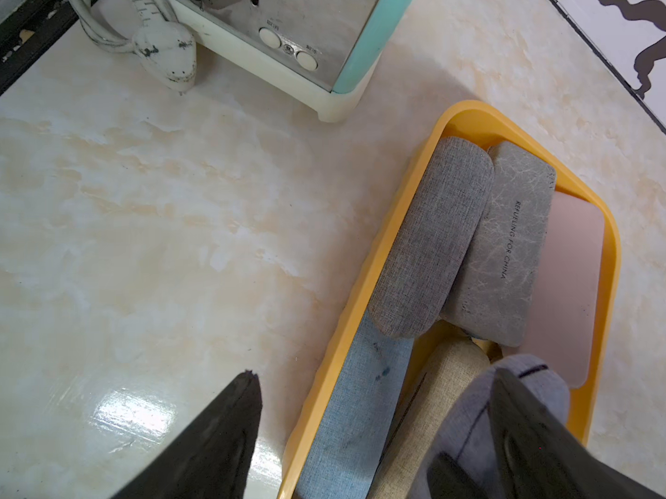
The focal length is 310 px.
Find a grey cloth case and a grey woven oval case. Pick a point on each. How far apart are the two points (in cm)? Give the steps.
Grey cloth case: at (489, 300), depth ≈ 24.8 cm
Grey woven oval case: at (446, 208), depth ≈ 23.9 cm
Difference across the image ≈ 7.7 cm
Depth difference = 24.8 − 23.9 = 0.9 cm
Straight-line distance = √(difference across the image² + depth difference²) = √(7.7² + 0.9²) = 7.8 cm
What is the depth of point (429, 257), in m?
0.23
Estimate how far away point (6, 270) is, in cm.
19.9
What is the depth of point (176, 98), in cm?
24.4
